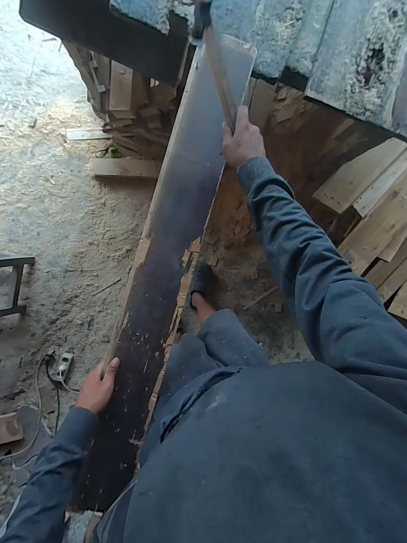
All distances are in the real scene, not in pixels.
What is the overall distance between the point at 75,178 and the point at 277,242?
139.1 cm

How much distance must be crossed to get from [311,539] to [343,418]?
0.097 metres

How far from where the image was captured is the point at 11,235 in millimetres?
1341

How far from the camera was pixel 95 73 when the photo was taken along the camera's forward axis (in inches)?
36.80

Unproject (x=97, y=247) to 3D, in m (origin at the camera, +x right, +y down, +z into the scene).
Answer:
(-0.641, -0.146, 1.392)

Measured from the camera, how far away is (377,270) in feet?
4.267

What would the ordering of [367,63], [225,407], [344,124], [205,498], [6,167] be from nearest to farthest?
[205,498]
[225,407]
[367,63]
[344,124]
[6,167]

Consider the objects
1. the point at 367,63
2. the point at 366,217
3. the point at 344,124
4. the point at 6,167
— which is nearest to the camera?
the point at 367,63

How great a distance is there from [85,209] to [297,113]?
120.7 centimetres

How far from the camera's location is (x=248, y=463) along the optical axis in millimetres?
218

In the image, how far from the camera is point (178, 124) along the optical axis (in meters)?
0.539

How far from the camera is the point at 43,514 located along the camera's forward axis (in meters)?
0.347

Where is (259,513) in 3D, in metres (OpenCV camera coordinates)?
(0.041, 0.179, 0.170)

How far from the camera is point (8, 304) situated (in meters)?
1.246

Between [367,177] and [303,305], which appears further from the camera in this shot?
[367,177]

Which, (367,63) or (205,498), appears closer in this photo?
(205,498)

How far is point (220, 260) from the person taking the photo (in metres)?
1.469

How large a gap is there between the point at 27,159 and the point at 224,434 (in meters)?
1.699

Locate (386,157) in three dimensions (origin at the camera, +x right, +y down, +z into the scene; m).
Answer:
(0.778, -0.482, 0.974)

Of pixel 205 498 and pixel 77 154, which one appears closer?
pixel 205 498

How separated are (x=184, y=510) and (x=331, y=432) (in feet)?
0.488

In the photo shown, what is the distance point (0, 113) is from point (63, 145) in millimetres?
368

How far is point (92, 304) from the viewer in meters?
1.431
